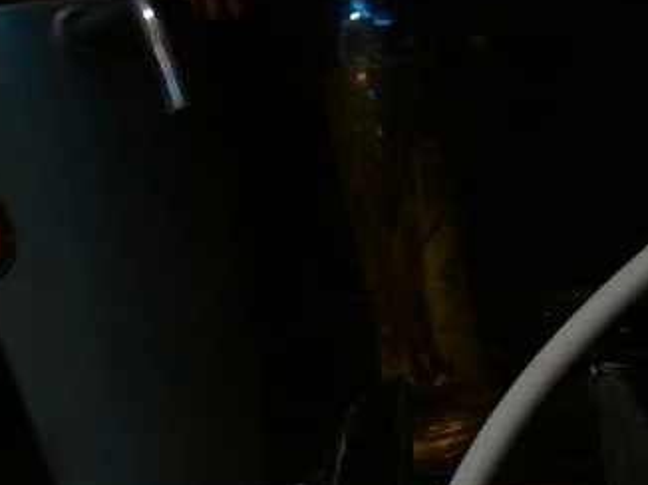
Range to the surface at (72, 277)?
34.7 centimetres.
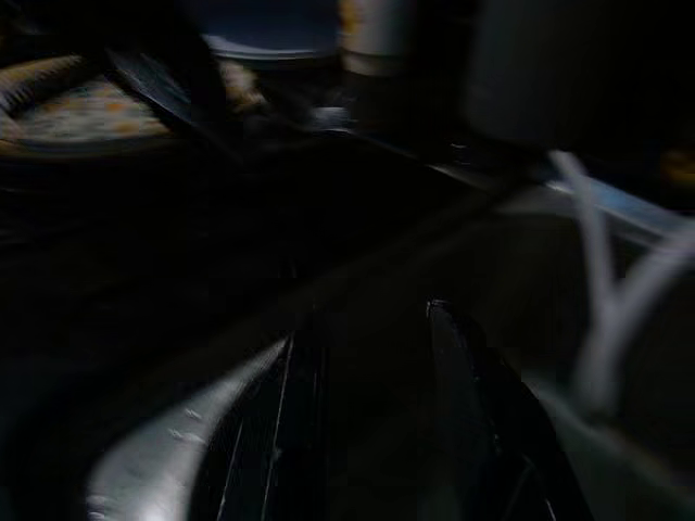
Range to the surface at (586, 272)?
30.2 centimetres.
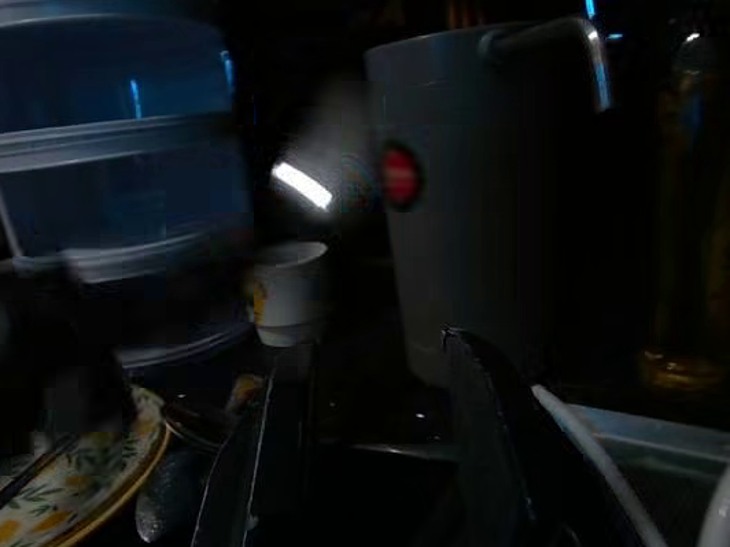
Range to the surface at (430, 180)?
33.8 centimetres.
